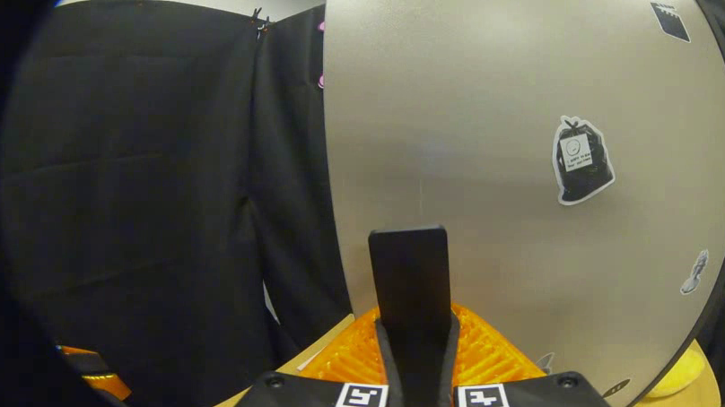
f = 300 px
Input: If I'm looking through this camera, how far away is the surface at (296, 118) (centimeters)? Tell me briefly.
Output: Around 102.4 cm.
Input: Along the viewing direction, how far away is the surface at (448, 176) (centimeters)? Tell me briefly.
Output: Roughly 15.0 cm.
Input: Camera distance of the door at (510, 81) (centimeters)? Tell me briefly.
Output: Close to 13.2 cm.
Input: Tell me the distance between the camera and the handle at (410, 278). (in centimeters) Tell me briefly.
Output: 11.8 cm from the camera.
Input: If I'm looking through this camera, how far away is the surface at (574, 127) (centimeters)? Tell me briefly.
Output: The surface at (574, 127) sits about 12.5 cm away.
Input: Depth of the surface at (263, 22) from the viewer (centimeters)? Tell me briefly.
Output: About 111.4 cm.
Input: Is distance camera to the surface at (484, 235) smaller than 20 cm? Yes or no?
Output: yes
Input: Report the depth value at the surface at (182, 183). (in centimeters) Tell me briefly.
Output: I'd say 88.9 cm.
